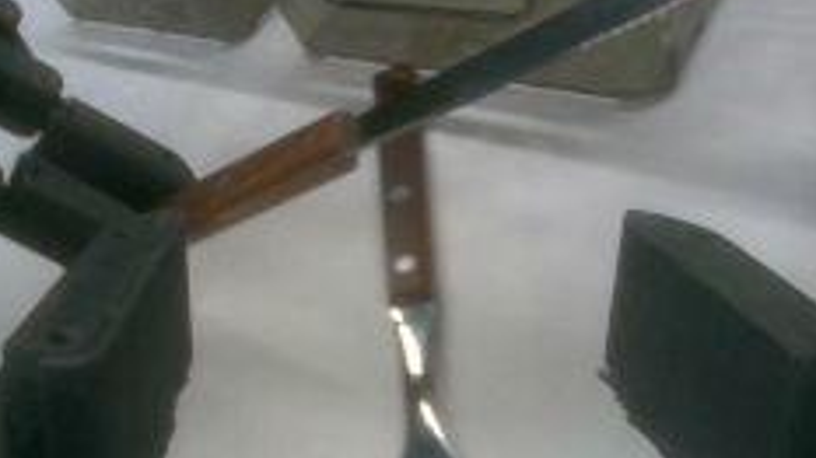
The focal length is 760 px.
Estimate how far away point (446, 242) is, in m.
0.227
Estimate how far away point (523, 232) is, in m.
0.218
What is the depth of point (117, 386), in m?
0.069
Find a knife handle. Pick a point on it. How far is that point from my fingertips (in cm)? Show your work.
Where the fingertips would meet: at (391, 254), depth ~ 11.2 cm
Knife handle: at (288, 166), depth ~ 16.7 cm
Forward = object depth - fingertip depth = 16.7 - 11.2 = 5.5 cm
Right of the fingertips ~ -1.8 cm
Down from the fingertips ~ -1.6 cm
Total distance = sqrt(forward**2 + right**2 + down**2) = sqrt(5.5**2 + (-1.8)**2 + (-1.6)**2) = 6.0 cm
